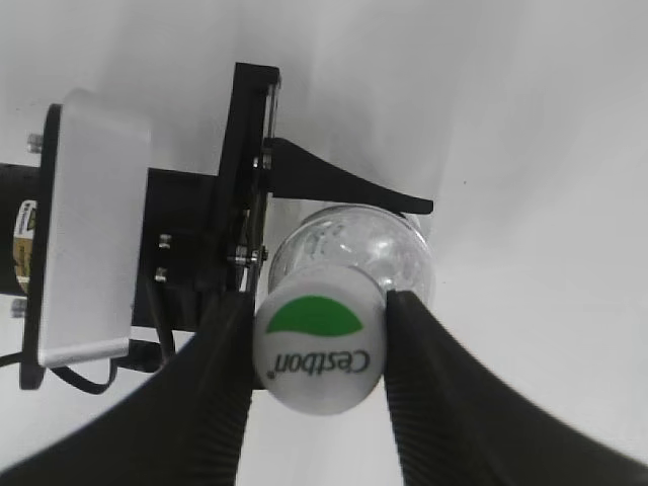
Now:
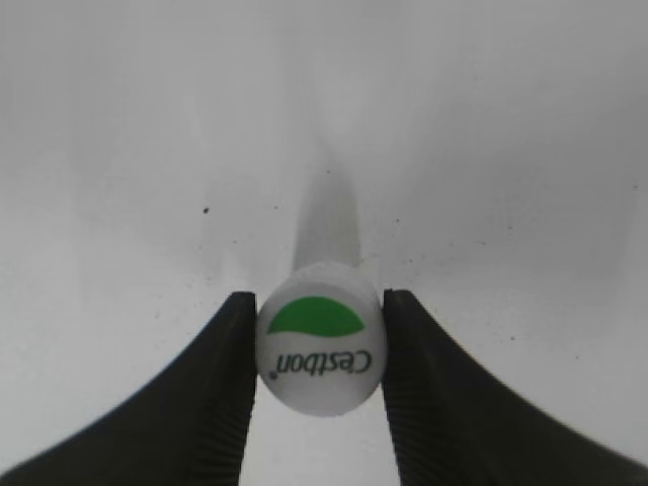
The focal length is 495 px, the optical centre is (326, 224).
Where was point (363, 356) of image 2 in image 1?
moved
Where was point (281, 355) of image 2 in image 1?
moved
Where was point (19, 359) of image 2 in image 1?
[627, 293]
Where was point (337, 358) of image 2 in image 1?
moved
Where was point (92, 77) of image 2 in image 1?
out of view
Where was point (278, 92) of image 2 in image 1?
out of view
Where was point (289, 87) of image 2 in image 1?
out of view
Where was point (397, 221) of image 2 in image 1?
out of view
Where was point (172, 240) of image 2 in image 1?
out of view
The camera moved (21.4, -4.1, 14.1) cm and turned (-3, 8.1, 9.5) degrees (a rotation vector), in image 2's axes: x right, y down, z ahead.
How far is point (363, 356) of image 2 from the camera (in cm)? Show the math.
In image 1: it moved, so can't triangulate
Depth: about 10.2 cm
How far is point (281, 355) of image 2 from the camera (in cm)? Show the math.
In image 1: it moved, so can't triangulate
Depth: about 10.4 cm
